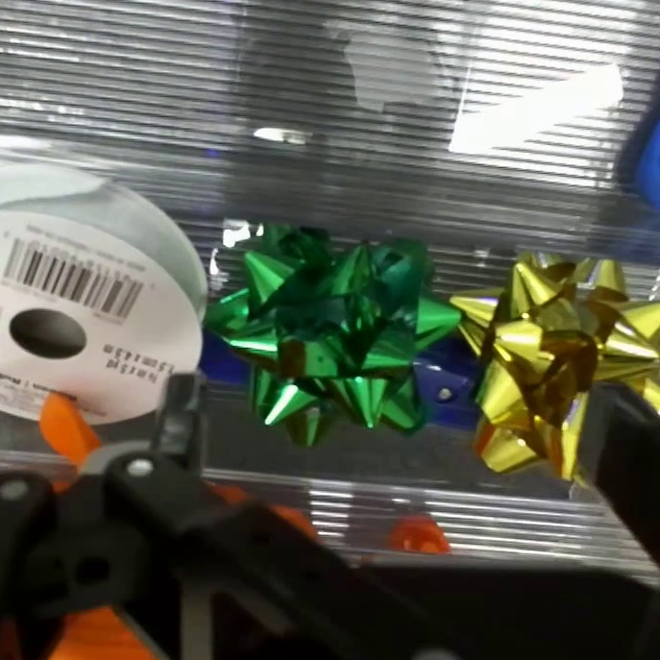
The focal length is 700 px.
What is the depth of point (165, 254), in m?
0.18
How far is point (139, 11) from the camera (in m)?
0.21
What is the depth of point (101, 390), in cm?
19.8
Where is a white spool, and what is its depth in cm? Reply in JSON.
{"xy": [44, 284], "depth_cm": 17.0}
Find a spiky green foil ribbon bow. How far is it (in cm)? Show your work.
Position in the image: (330, 321)
Edge pixels: (207, 326), (420, 350)
Span in the image = sqrt((420 - 207)**2 + (350 - 326)**2) = 214 px
Physical span ~ 5.6 cm
Depth = focal length * physical span / span in the image = 700 * 5.6 / 214 = 18.3 cm
